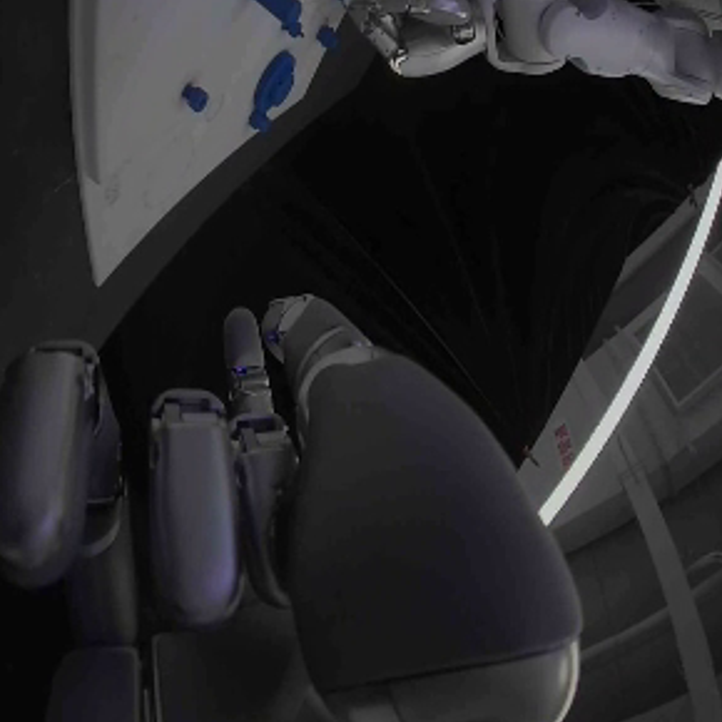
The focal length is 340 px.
distance from camera to the board at pixel (145, 75) (inches)?
I'd say 5.1in.

how about the surface at (210, 168), is it farther than 30in from the camera
(yes/no)
No

